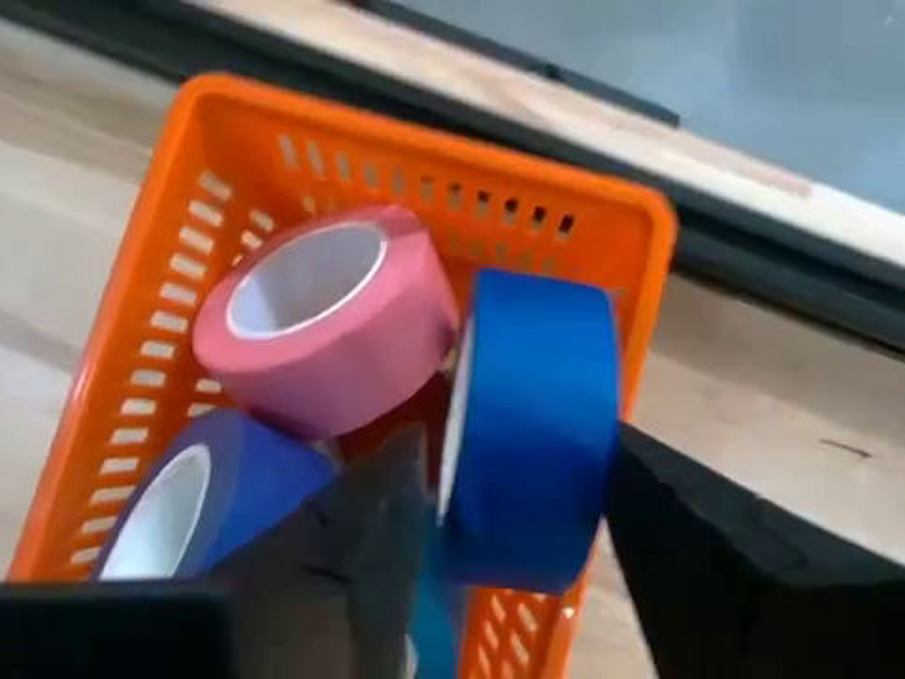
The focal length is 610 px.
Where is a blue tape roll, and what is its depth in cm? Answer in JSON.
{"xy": [532, 421], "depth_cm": 9.0}
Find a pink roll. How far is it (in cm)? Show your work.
Location: (327, 327)
Edge pixels: (219, 381), (442, 269)
Size in the image = √((442 − 219)² + (381 − 269)²) = 250 px
Actual size ≈ 5.4 cm
Depth = focal length × actual size / size in the image = 610 × 5.4 / 250 = 13.2 cm
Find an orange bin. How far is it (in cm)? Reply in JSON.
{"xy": [272, 157], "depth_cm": 14.7}
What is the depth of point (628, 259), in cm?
14.0
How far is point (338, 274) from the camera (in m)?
0.139
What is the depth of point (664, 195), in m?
0.168
